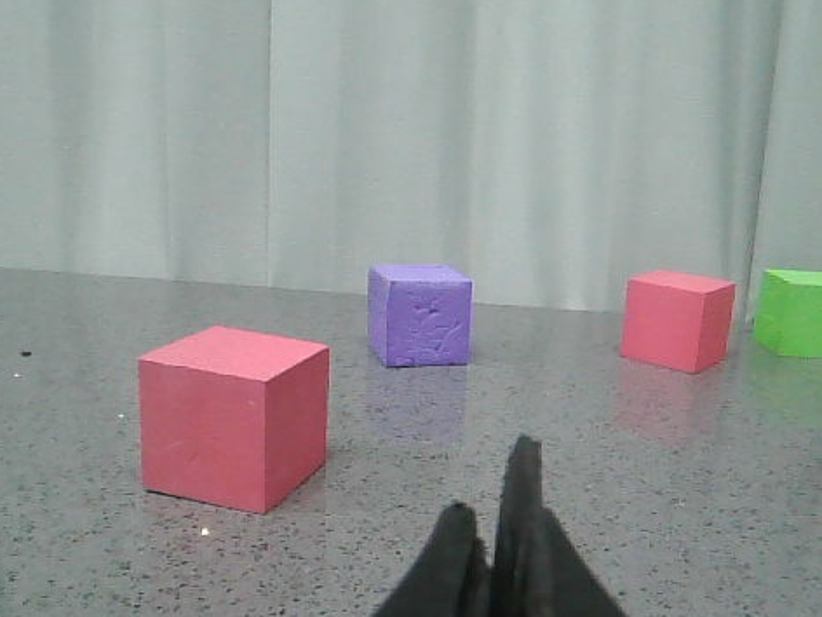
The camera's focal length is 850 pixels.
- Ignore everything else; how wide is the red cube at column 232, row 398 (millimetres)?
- 80 mm
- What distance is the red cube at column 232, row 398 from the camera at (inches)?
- 13.9 in
